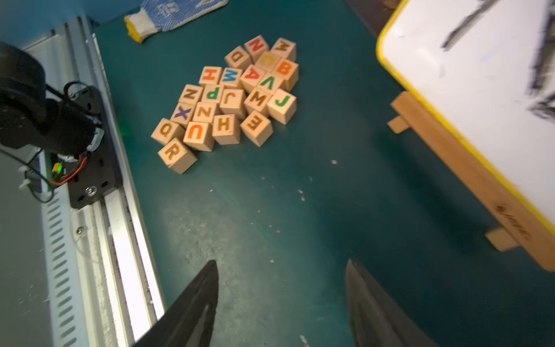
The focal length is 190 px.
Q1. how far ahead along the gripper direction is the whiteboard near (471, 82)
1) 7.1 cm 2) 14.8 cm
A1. 2

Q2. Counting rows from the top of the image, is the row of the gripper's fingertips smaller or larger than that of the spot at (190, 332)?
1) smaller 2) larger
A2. 1

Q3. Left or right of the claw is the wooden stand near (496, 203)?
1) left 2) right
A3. 2

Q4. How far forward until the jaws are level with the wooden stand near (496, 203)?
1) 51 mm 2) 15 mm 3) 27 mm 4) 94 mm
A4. 4

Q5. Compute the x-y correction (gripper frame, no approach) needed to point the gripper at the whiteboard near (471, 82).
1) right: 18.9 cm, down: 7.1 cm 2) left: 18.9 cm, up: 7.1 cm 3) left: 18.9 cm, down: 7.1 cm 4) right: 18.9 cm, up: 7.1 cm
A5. 4

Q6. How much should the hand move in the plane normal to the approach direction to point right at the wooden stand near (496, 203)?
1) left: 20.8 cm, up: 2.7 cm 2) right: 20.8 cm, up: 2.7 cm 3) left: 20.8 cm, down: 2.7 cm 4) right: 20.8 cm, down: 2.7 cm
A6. 4

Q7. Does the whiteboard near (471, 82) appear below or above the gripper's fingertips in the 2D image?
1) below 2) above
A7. 2

